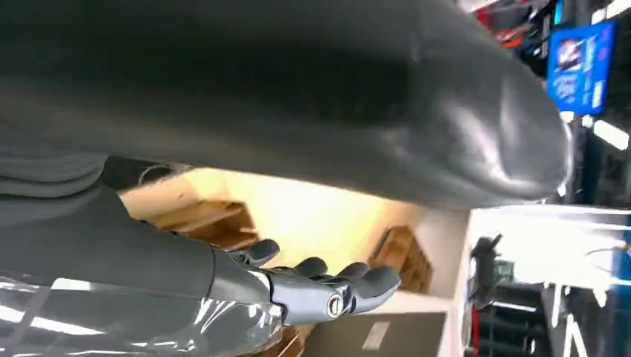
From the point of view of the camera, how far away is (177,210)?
32.5cm
